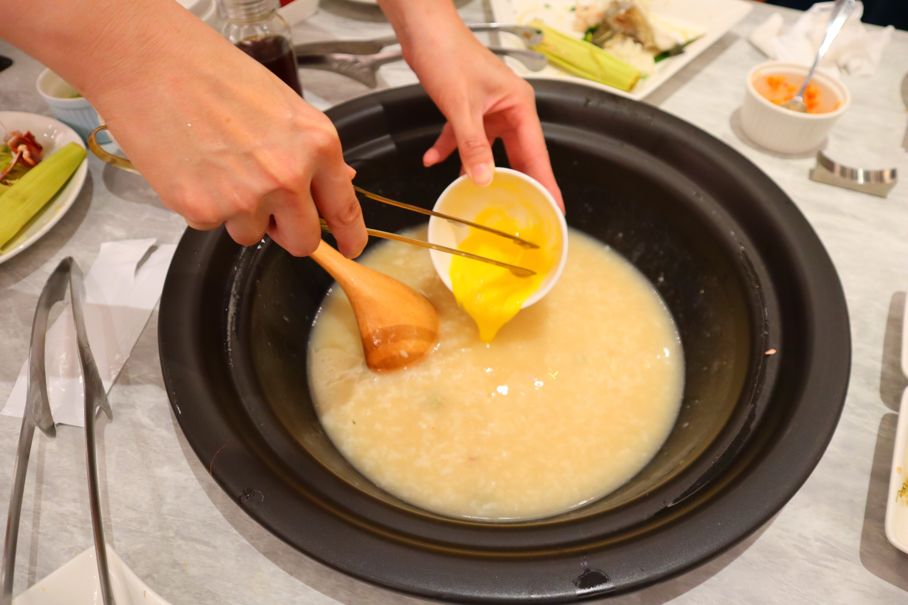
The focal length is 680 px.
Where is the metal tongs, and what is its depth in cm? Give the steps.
Location: (373, 55)
Edge pixels: (297, 61), (540, 41)
Size in the image = √((540 − 297)² + (61 − 41)²) = 244 px
Physical size ≈ 18.4 cm
Depth = focal length × physical size / size in the image = 680 × 18.4 / 244 = 51.3 cm
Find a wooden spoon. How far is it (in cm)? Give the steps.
Location: (383, 312)
Edge pixels: (320, 242), (422, 356)
Size in the image = √((422 − 320)² + (356 − 242)²) = 153 px
Physical size ≈ 8.7 cm
Depth = focal length × physical size / size in the image = 680 × 8.7 / 153 = 38.7 cm
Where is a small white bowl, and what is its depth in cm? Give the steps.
Location: (507, 199)
Edge pixels: (436, 211), (566, 228)
Size in the image = √((566 − 436)² + (228 − 211)²) = 131 px
Physical size ≈ 7.7 cm
Depth = focal length × physical size / size in the image = 680 × 7.7 / 131 = 40.0 cm
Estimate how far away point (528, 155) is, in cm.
39.8
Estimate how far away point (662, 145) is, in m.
0.398
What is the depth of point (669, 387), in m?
0.391
